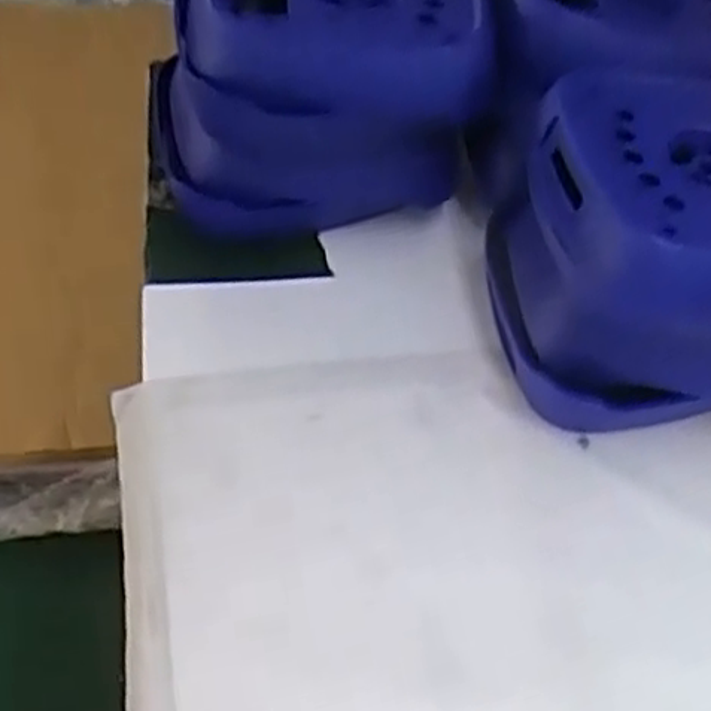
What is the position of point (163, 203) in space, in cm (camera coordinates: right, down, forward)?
(-12.5, -9.9, 66.3)

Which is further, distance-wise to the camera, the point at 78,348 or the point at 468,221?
the point at 78,348

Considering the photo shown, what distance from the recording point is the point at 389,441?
1.775ft

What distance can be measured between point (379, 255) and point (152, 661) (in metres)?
0.30

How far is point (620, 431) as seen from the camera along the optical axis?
557mm

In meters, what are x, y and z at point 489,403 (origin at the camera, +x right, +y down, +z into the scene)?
(0.077, 0.027, 0.566)

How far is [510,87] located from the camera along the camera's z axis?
596mm

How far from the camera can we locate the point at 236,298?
61.2 centimetres

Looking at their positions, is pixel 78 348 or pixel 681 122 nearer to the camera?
pixel 681 122

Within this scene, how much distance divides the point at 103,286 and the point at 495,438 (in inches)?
42.47

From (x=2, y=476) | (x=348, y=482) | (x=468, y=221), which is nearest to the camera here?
(x=348, y=482)

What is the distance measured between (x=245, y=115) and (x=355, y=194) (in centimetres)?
8.8

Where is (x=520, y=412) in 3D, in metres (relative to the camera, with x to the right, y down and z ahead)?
(0.095, 0.033, 0.568)

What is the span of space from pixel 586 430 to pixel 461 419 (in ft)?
0.24

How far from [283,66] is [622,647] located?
36.5cm

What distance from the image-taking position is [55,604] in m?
1.29

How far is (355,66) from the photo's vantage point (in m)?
0.58

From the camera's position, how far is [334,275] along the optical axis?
637mm

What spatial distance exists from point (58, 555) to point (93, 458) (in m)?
0.13

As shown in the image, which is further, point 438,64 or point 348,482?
point 438,64

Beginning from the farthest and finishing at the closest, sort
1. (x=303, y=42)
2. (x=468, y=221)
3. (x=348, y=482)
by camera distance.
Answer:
(x=468, y=221)
(x=303, y=42)
(x=348, y=482)

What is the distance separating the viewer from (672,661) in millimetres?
456

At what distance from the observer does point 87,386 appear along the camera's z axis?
1.51 m
